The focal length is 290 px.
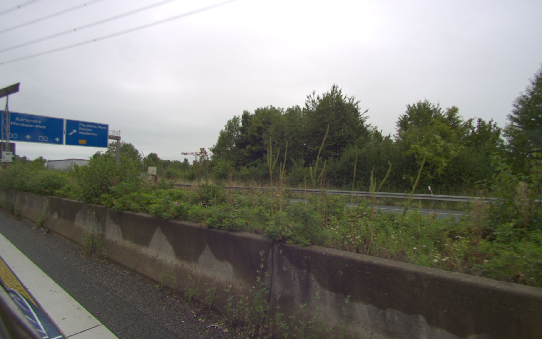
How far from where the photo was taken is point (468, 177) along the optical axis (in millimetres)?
19702

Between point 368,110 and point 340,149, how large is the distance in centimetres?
538

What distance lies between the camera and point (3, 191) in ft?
41.9

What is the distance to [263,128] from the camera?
41.4 m

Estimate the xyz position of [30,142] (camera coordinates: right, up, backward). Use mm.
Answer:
(-36969, 3979, -44315)

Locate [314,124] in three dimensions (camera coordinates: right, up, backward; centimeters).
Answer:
(465, 462, -3110)

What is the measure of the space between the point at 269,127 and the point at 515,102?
29.2 m

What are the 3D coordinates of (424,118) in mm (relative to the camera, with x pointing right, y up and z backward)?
(14789, 4758, -28431)

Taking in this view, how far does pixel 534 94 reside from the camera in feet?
59.3

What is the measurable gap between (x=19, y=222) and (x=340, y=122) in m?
28.3

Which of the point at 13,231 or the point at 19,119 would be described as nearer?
the point at 13,231

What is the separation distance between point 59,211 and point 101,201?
2.97 meters

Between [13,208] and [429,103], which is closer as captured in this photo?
[13,208]

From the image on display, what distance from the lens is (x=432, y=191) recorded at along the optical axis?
2069 centimetres

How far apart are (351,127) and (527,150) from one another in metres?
15.5

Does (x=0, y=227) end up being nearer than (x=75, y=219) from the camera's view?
No

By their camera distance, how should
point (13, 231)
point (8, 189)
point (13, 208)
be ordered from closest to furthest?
point (13, 231) < point (13, 208) < point (8, 189)

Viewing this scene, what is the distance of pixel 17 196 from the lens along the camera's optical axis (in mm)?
10677

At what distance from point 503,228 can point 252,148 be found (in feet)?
109

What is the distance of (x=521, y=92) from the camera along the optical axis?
736 inches

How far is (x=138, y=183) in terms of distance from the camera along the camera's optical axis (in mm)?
6099

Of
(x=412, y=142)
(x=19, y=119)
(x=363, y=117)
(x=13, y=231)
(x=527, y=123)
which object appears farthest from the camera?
(x=19, y=119)

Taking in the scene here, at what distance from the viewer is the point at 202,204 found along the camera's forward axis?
646 cm
